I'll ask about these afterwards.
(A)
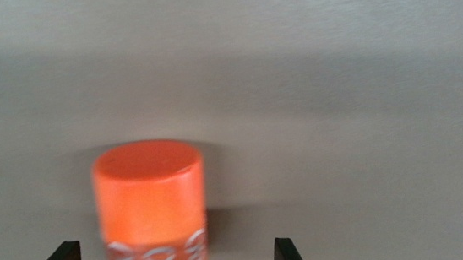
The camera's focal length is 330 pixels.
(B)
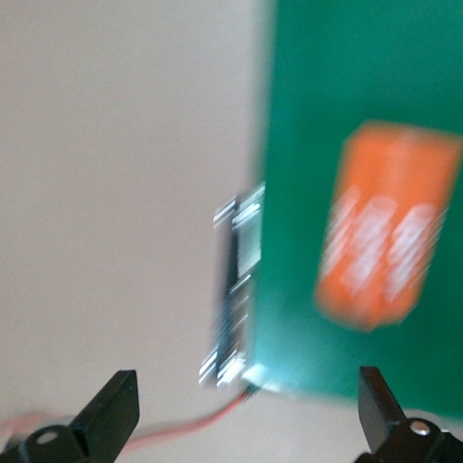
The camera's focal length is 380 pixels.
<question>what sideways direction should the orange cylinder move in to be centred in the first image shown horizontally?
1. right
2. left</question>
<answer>1. right</answer>
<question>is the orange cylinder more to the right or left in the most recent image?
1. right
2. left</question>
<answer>1. right</answer>
